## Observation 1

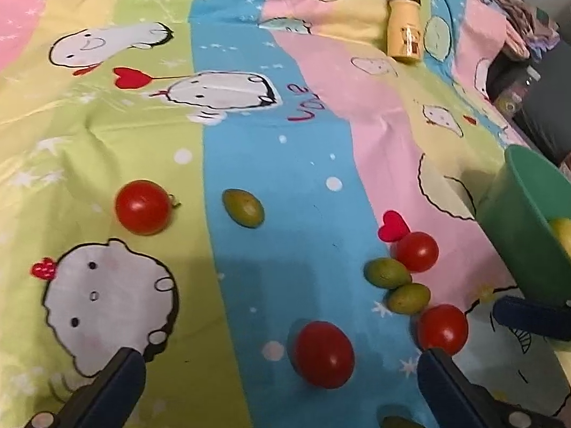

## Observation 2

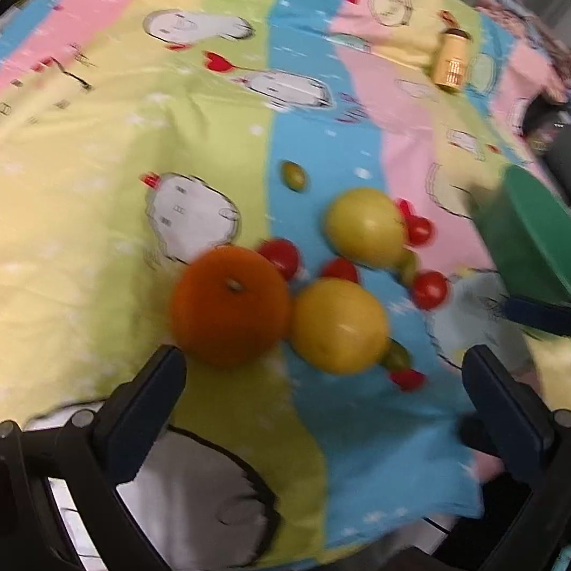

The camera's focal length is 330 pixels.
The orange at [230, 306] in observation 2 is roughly 0.06 m across.
